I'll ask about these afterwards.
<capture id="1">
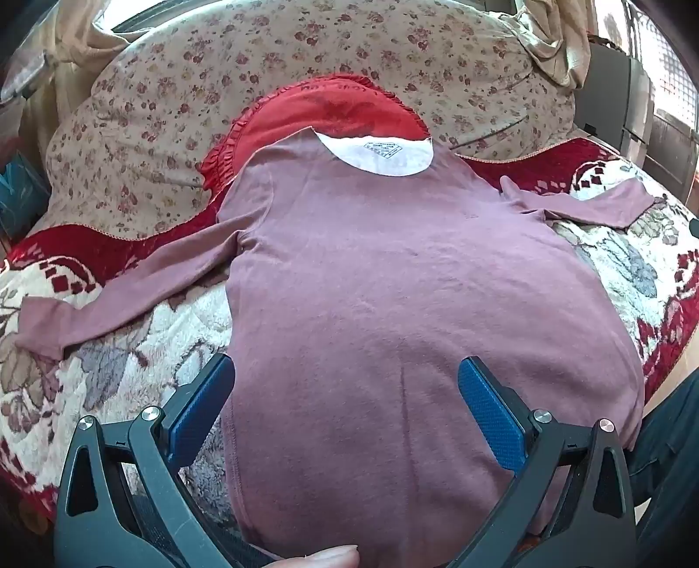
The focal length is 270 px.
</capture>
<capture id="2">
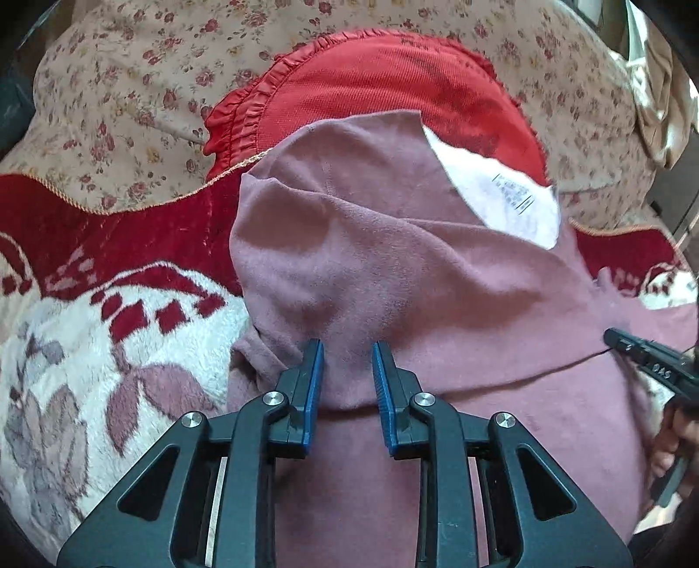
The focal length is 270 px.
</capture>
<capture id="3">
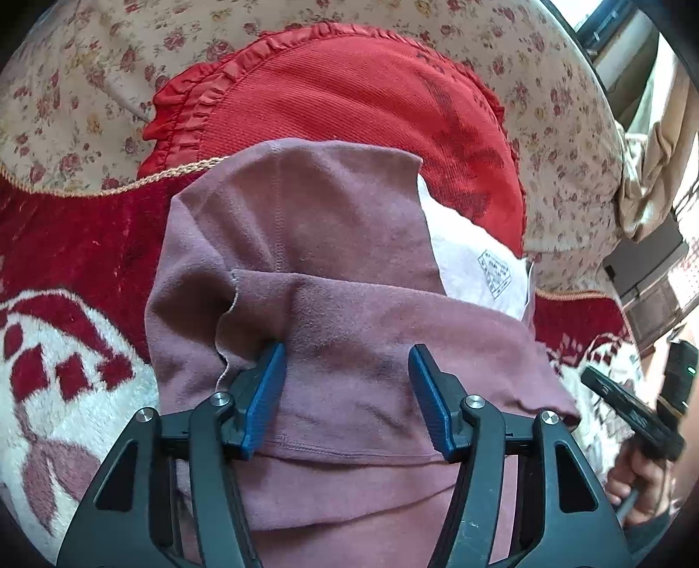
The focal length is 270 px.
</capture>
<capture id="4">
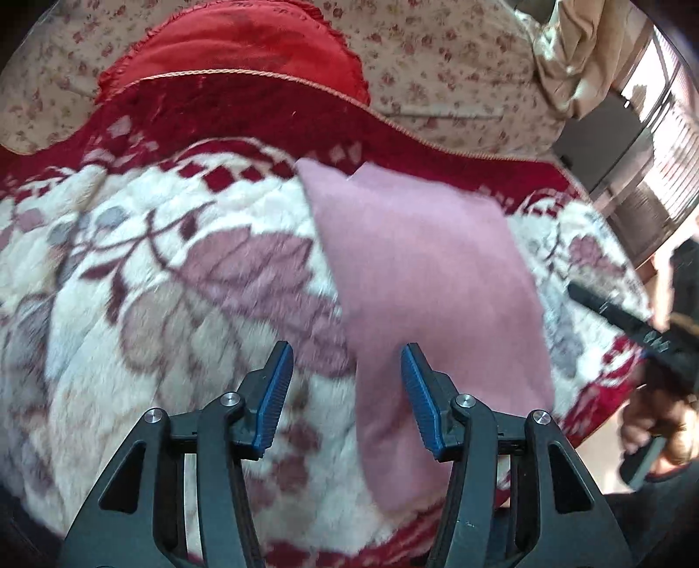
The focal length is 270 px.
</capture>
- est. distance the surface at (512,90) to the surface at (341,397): 775 millimeters
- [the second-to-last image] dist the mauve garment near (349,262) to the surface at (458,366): 95 millimeters
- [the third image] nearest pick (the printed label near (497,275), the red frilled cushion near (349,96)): the red frilled cushion
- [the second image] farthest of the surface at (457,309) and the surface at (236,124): the surface at (236,124)
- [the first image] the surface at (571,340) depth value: 170 millimeters
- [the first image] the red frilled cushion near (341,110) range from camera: 367 millimeters
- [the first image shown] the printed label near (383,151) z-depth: 346 millimeters
